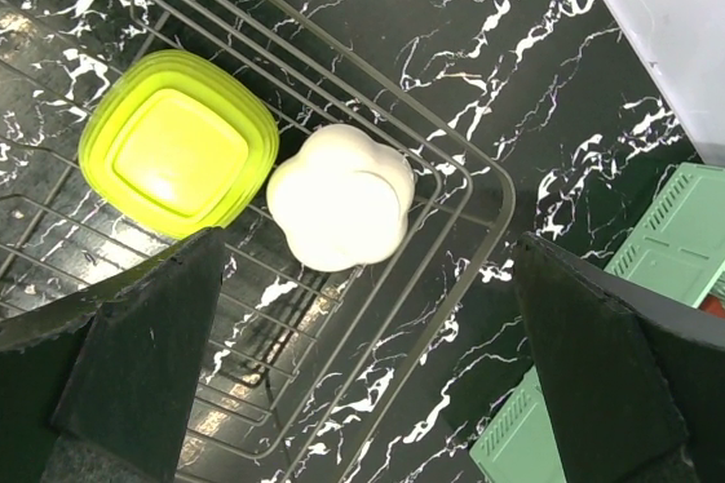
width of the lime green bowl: 0.095 meters
